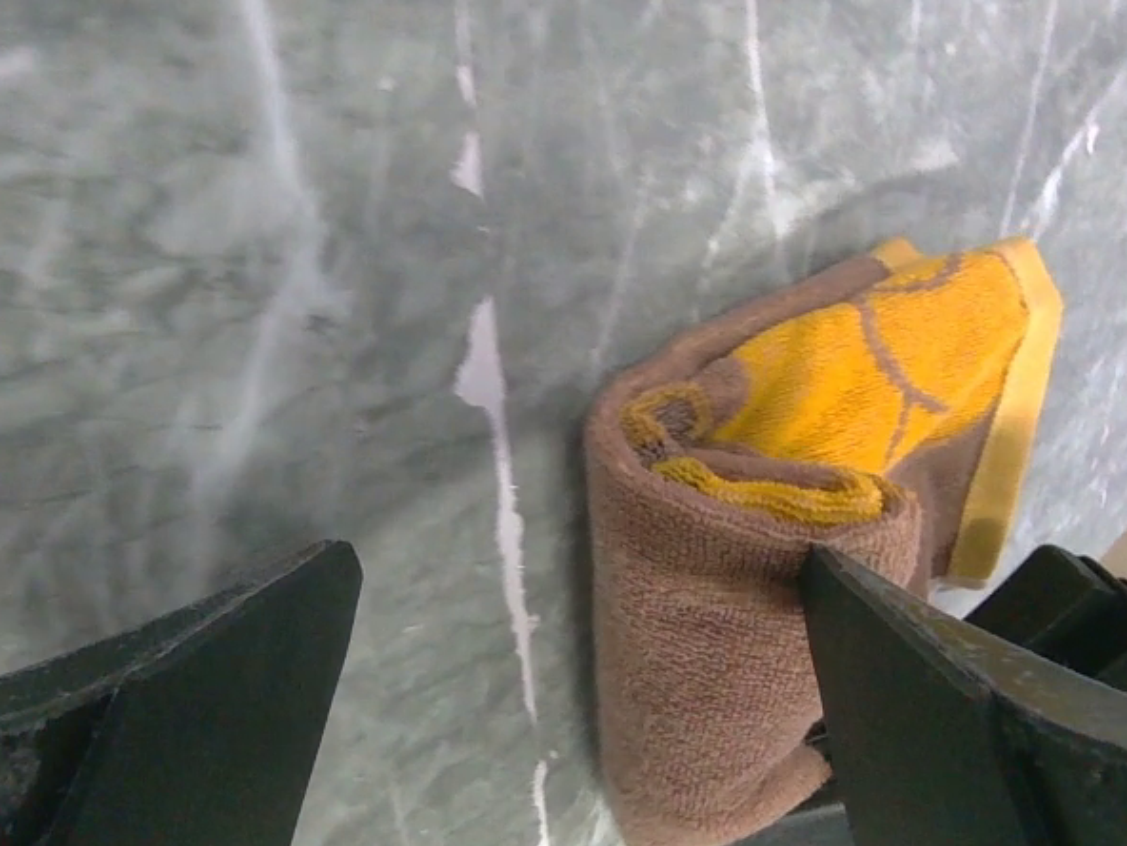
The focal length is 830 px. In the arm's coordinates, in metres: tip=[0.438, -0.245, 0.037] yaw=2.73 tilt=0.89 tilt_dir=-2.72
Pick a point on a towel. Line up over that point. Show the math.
Towel: pixel (827, 420)
Where the gripper would land: (488, 514)
Error right in the image: about 0.075 m
Error up in the image: about 0.015 m
Image right, in the arm's axes = (cos(yaw), sin(yaw)) = (cos(2.73), sin(2.73)) = (-0.916, 0.400)
Image up, in the arm's axes = (-sin(yaw), cos(yaw)) = (-0.400, -0.916)
Move = error right * image right + error up * image up = 0.075 * (-0.916, 0.400) + 0.015 * (-0.400, -0.916) = (-0.075, 0.016) m
Goal = tip + move = (0.438, -0.245) + (-0.075, 0.016) = (0.363, -0.229) m
Length of the move = sqrt((-0.075)^2 + 0.016^2) = 0.077 m
Lined up before moving (within 0.02 m)? 0.077 >= 0.02, so no
